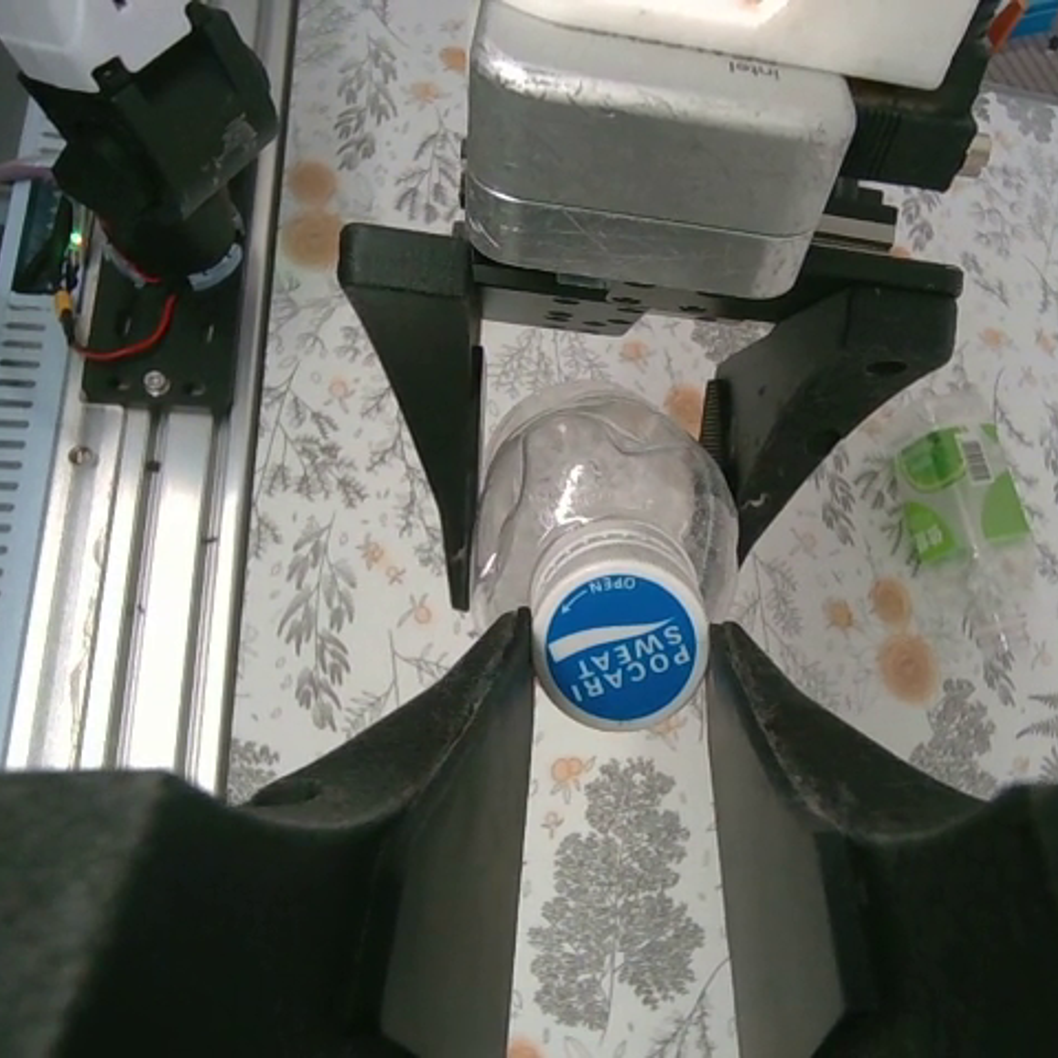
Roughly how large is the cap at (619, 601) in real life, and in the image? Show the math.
True size ≈ 3.6 cm
Edge pixels: (616, 522), (624, 727)
Size in the image = √((624 - 616)² + (727 - 522)²) = 205 px
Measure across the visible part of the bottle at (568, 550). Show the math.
True size ≈ 6.1 cm
Edge pixels: (477, 535), (734, 578)
Size in the image = √((734 - 477)² + (578 - 535)²) = 261 px
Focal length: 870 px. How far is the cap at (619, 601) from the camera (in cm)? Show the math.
Depth = focal length × true size / size in the image = 870 × 3.6 / 205 = 15.3 cm
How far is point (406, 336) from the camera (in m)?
0.16
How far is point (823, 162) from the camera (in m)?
0.09
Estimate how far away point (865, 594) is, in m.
0.54
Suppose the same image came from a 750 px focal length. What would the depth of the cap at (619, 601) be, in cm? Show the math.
Depth = focal length × true size / size in the image = 750 × 3.6 / 205 = 13.2 cm
